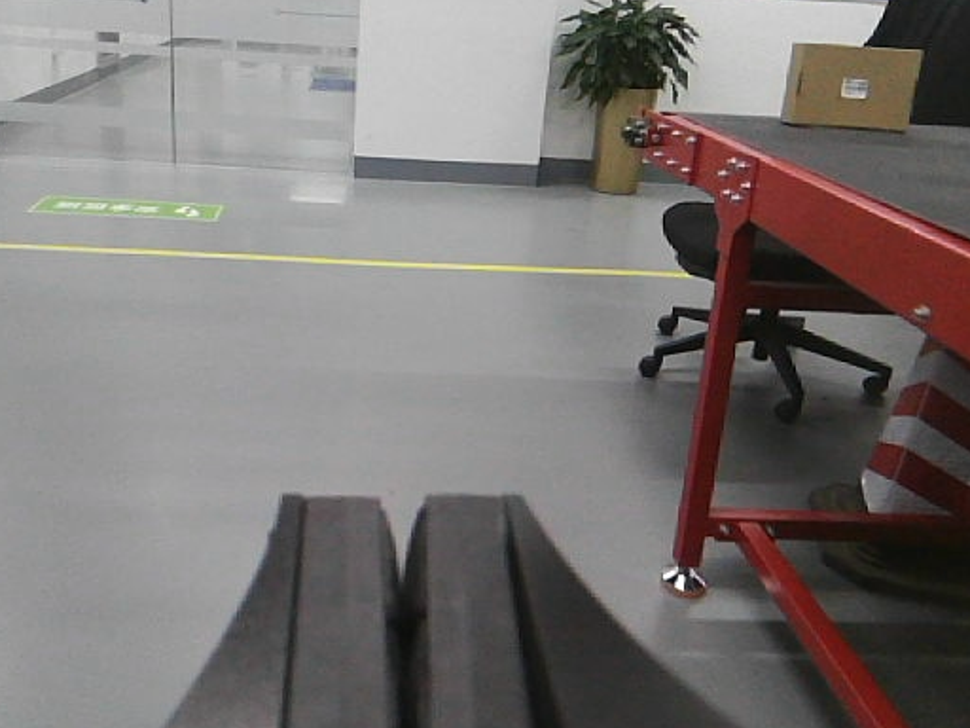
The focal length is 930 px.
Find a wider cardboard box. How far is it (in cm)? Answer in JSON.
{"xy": [842, 84], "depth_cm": 173.4}
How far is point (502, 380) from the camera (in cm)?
243.7
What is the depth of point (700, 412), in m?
1.566
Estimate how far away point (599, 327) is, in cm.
285.4
